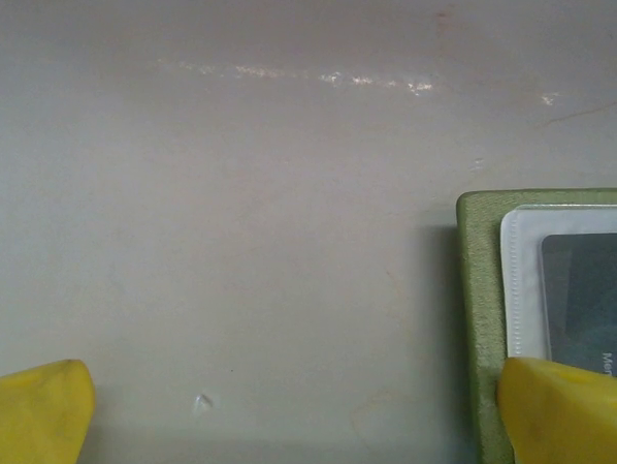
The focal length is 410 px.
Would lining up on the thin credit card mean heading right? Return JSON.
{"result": true}
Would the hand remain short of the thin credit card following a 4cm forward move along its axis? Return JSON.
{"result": false}
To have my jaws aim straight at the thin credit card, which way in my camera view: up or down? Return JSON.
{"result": "up"}
